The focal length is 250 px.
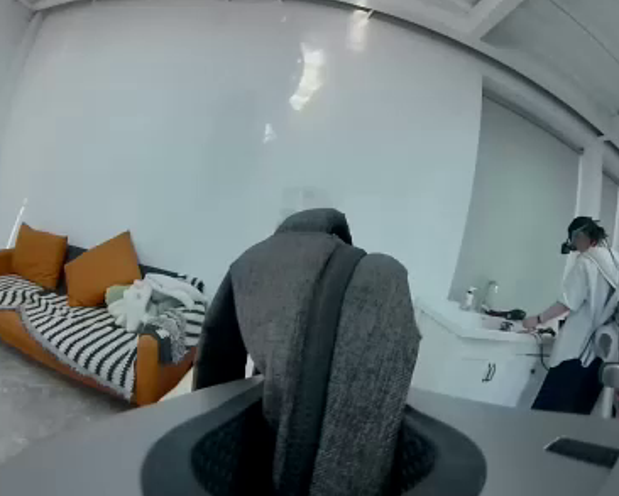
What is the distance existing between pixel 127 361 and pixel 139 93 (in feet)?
5.37

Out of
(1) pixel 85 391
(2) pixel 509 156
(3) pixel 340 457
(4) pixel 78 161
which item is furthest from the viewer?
(2) pixel 509 156

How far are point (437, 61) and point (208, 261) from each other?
6.892 feet

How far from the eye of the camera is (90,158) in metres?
1.37

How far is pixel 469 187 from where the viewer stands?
5.221 ft

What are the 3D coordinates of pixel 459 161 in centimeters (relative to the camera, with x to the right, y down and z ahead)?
(102.6, -59.1, 157.0)

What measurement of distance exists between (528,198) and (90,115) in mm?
3461

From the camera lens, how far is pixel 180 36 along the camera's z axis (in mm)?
1346

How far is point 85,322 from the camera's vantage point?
103.8cm

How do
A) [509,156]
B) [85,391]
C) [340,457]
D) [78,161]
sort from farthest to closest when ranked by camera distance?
[509,156] → [78,161] → [85,391] → [340,457]

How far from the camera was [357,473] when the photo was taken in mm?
64

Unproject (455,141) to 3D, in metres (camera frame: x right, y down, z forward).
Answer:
(1.008, -0.732, 1.557)

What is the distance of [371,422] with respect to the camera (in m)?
0.07

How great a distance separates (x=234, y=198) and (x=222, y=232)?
0.22m

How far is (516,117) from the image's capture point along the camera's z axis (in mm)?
1729

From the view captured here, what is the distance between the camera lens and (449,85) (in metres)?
1.52

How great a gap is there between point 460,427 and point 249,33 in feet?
6.71

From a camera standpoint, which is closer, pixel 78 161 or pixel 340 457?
pixel 340 457

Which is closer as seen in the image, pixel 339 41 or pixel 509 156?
pixel 339 41

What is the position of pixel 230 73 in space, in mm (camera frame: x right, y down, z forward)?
(-496, -1120, 1411)

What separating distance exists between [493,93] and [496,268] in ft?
4.72

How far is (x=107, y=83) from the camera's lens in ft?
4.35

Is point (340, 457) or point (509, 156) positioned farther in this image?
point (509, 156)
